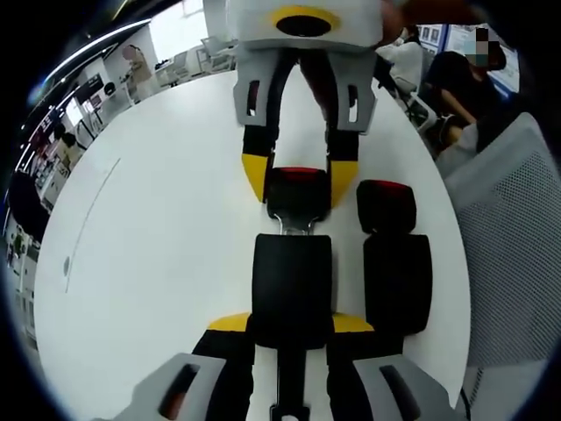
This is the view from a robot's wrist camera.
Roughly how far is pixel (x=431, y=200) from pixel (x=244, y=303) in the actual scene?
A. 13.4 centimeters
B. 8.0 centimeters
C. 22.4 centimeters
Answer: C. 22.4 centimeters
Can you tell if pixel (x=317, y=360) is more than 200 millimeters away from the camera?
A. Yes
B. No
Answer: B. No
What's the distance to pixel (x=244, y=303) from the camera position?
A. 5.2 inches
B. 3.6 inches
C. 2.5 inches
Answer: A. 5.2 inches
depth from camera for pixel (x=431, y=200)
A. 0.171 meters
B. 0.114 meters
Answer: A. 0.171 meters
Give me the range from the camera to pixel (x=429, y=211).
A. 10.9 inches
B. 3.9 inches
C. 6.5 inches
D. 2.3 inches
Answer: C. 6.5 inches
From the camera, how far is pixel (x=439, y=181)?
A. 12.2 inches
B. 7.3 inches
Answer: B. 7.3 inches
